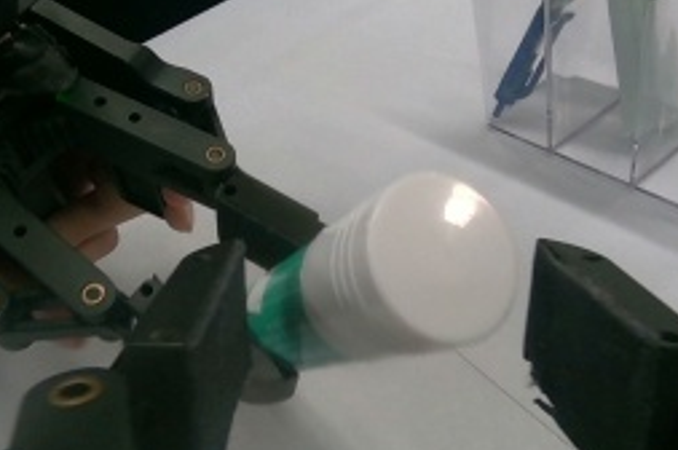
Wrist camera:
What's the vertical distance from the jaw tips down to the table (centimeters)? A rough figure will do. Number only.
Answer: 9
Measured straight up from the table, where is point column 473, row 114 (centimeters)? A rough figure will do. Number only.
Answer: 0
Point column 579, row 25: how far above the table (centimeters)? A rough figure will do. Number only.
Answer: 7
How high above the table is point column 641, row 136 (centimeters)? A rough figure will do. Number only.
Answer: 3
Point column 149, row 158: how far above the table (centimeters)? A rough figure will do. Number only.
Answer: 10
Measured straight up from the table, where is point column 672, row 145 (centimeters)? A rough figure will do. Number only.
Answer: 3
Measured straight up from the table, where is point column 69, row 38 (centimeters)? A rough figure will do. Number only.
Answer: 12
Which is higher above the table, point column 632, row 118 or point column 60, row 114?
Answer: point column 60, row 114
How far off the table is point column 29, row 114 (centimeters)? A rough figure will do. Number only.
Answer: 12
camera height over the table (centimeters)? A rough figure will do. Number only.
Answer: 18
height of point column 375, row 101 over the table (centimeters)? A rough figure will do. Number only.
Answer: 0
